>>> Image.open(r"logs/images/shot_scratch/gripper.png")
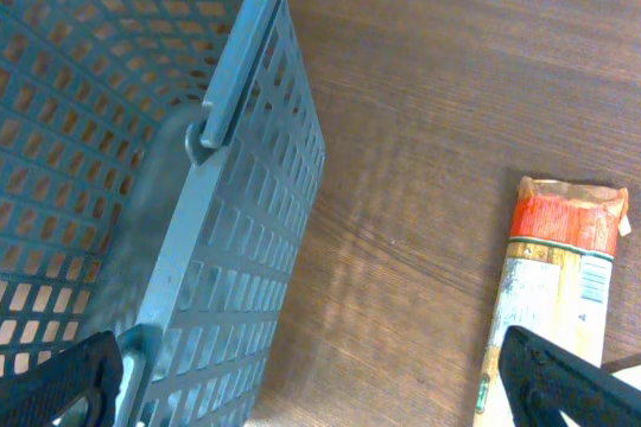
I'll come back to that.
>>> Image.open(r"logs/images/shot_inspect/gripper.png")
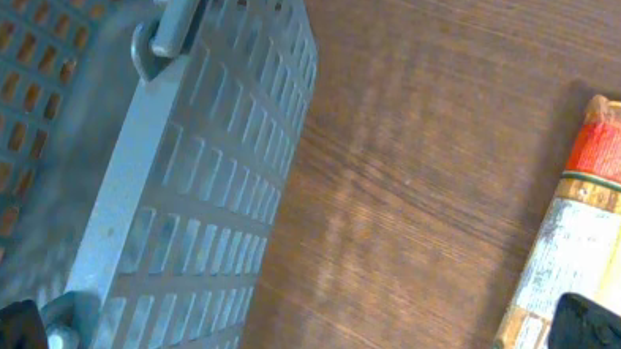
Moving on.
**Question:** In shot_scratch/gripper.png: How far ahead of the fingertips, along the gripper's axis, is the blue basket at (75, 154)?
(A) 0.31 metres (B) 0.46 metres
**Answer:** A

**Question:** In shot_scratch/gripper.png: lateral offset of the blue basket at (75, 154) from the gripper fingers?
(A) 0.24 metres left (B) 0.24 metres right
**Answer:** A

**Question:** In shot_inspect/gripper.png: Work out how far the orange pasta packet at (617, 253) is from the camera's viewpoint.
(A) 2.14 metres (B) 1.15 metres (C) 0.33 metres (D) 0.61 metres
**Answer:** C

